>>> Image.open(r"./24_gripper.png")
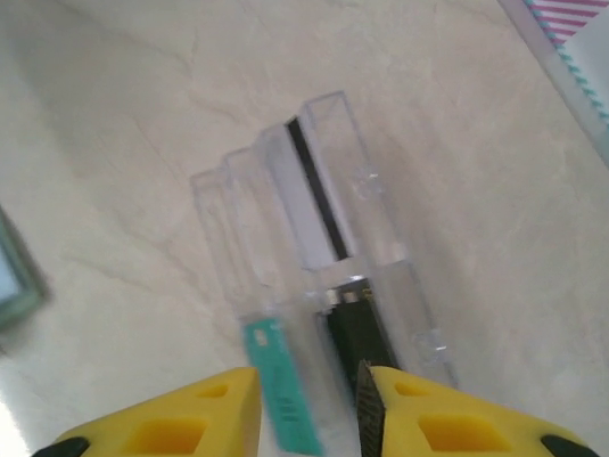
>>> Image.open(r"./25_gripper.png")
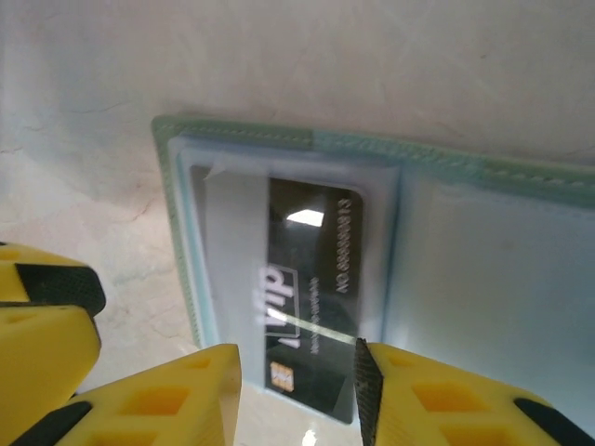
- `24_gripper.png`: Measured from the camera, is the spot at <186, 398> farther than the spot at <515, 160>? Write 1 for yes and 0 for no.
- 0
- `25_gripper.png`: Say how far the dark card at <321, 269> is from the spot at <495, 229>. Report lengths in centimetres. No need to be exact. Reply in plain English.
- My estimate is 4 centimeters.
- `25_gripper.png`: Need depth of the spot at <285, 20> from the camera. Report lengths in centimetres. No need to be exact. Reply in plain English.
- Its depth is about 9 centimeters.
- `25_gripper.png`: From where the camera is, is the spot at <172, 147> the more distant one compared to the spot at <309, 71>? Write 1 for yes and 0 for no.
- 1
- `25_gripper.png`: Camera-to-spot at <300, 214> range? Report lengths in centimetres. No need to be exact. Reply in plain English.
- It's roughly 9 centimeters from the lens.
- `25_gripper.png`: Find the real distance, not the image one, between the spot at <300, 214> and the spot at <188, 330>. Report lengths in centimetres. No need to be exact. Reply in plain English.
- It's about 11 centimeters.
